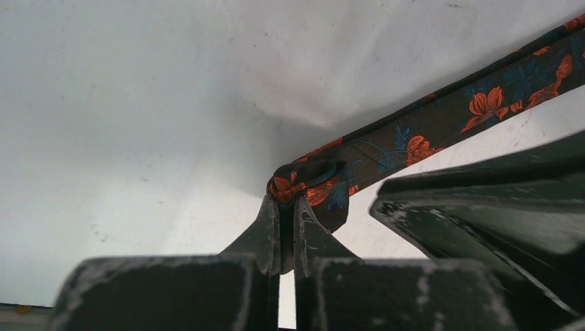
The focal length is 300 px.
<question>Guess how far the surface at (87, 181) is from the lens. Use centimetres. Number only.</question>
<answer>14.3</answer>
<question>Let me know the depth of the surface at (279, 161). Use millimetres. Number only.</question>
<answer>180</answer>
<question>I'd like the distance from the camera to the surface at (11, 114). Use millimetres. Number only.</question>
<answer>123</answer>
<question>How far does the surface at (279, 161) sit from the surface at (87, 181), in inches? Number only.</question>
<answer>3.9</answer>
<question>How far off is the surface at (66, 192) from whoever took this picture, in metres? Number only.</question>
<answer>0.141</answer>
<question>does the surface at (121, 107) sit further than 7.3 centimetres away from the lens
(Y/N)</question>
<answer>Y</answer>
